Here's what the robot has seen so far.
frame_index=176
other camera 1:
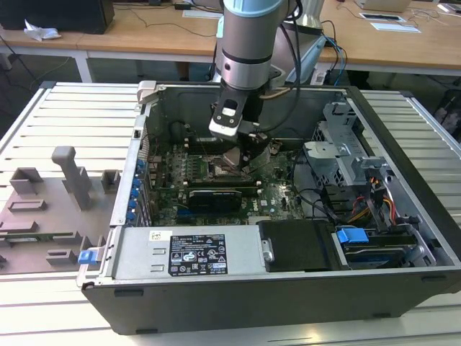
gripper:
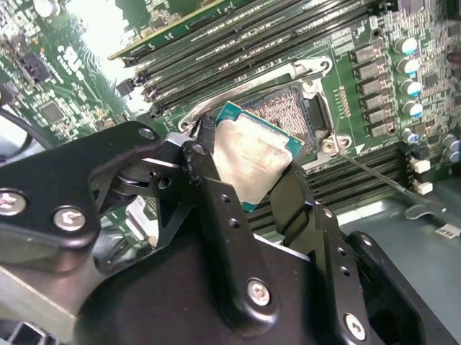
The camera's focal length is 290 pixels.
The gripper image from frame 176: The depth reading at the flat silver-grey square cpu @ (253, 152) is 14.2 cm.
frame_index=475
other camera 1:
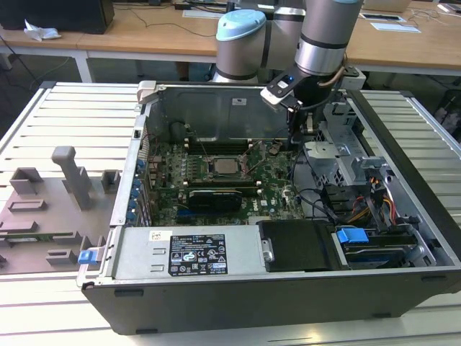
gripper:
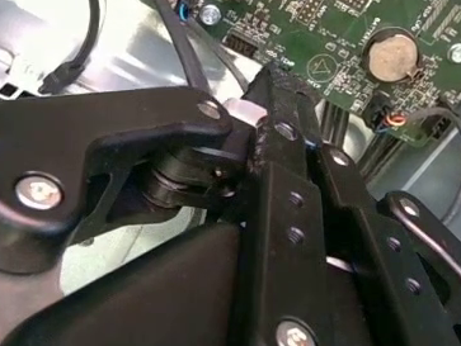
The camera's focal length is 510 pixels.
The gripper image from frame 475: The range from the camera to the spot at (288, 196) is 9.3 cm.
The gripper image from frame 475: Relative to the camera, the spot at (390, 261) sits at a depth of 9.0 cm.
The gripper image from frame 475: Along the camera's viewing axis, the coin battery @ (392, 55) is 19.3 cm out.
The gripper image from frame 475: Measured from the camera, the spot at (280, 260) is 7.6 cm away.
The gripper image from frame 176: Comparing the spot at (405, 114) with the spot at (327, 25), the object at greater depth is the spot at (405, 114).
